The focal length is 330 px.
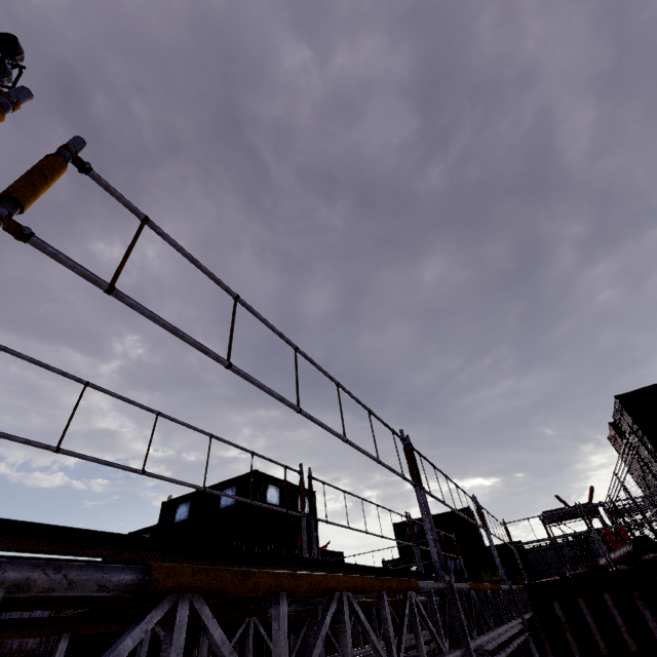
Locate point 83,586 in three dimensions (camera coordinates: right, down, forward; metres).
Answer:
(-0.59, 0.62, 0.79)

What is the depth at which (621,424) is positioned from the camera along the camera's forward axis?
13.7m

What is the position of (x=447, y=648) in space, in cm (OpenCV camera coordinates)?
(89, 239, 246)

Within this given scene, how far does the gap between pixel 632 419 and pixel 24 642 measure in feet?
81.5

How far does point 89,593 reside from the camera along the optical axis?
0.81 m

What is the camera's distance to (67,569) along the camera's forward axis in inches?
30.6

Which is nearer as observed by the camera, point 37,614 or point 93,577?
point 93,577

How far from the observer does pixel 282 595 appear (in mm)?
1312

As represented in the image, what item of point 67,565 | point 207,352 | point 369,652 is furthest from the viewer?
point 369,652

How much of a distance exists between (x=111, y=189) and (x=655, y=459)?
1135cm

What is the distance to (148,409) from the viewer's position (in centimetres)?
279

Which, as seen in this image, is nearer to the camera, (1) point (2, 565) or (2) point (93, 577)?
(1) point (2, 565)

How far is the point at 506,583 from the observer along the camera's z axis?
564cm

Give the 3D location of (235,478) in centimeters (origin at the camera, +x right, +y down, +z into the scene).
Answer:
(-425, 688, 1502)

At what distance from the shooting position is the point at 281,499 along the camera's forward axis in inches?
605

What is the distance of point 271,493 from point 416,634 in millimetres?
14239

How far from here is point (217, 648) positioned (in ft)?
3.36

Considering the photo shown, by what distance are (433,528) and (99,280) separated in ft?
12.1

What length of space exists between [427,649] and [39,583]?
7059 mm

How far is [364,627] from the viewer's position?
67.4 inches

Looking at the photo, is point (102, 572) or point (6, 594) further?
point (102, 572)

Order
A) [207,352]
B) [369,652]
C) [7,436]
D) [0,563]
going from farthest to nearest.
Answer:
[369,652], [7,436], [207,352], [0,563]

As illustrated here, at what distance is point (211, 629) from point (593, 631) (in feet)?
31.8
